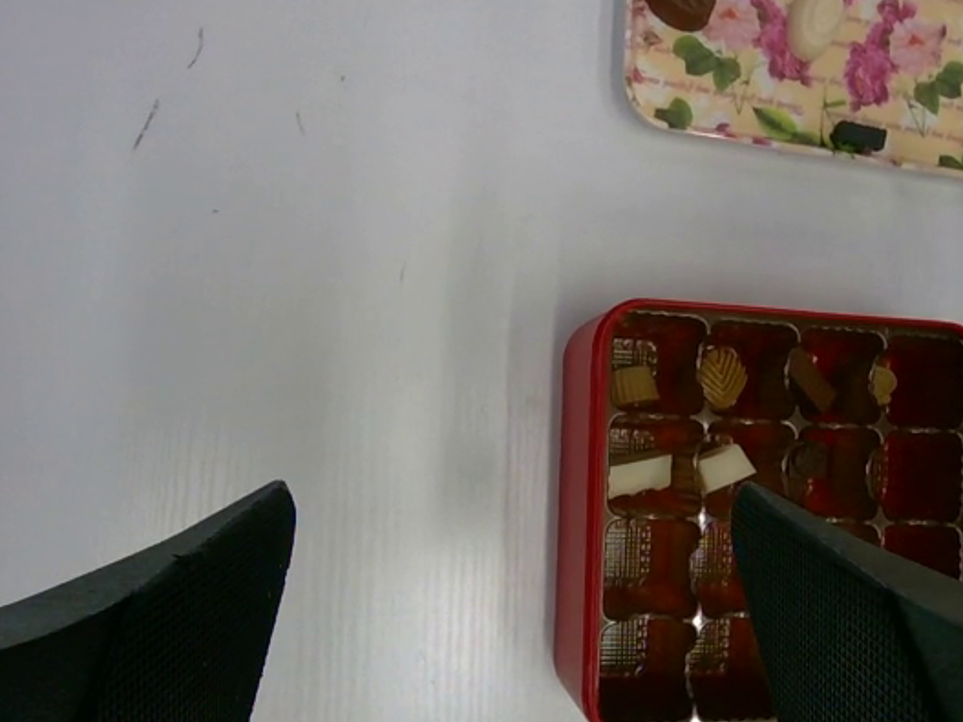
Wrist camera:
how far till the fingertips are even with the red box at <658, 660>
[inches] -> ~1.7in
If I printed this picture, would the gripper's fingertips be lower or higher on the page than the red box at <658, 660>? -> higher
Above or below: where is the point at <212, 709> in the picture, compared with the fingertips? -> below
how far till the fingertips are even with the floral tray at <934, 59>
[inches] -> ~12.1in
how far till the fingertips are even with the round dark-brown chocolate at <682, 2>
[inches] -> ~11.9in
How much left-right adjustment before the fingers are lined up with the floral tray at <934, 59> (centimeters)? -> 22.4cm to the right
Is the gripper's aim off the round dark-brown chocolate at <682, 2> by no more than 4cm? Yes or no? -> no
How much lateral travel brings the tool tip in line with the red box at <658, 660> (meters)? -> 0.064m to the right
